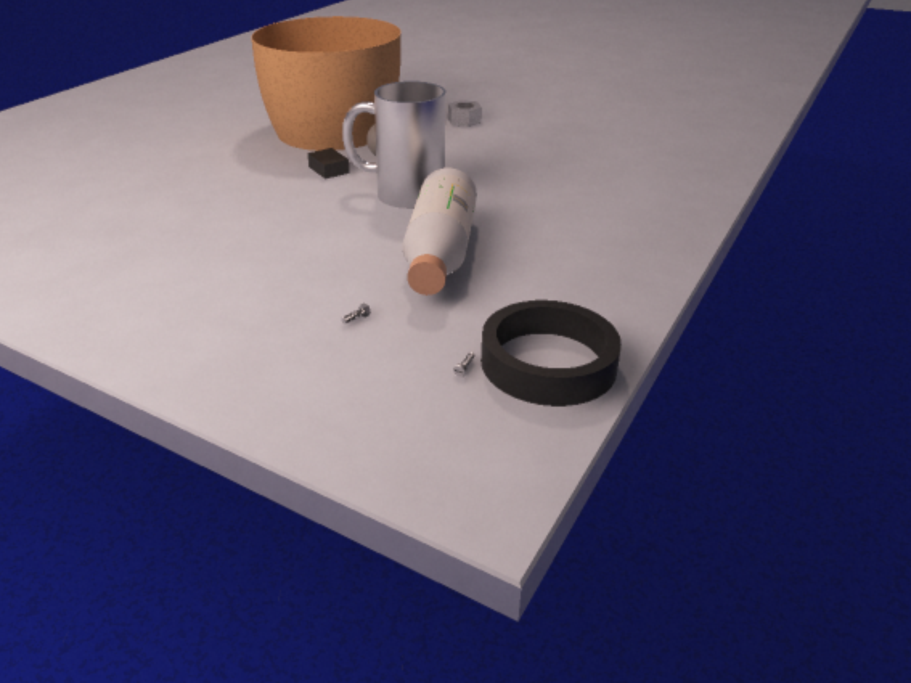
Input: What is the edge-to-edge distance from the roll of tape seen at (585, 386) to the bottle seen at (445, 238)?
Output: 2.1 inches.
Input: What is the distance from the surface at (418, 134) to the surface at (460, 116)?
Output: 9.9 inches.
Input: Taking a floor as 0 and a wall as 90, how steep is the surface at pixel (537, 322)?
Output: 90 degrees.
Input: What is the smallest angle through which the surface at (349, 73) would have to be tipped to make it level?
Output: 88 degrees.
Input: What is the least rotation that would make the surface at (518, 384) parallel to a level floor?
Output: 90 degrees.
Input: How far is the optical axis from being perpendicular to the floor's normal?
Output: 35 degrees.
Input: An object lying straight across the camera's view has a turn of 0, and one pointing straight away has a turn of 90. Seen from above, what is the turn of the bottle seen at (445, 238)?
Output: 84 degrees.
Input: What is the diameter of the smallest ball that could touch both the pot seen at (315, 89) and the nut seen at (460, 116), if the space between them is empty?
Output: 2.8 inches.
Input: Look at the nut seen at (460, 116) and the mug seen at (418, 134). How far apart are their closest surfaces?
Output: 7.0 inches.
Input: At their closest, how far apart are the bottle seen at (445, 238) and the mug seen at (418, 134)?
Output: 0.9 inches.
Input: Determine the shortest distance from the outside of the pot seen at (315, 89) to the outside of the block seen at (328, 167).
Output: 1.0 inches.
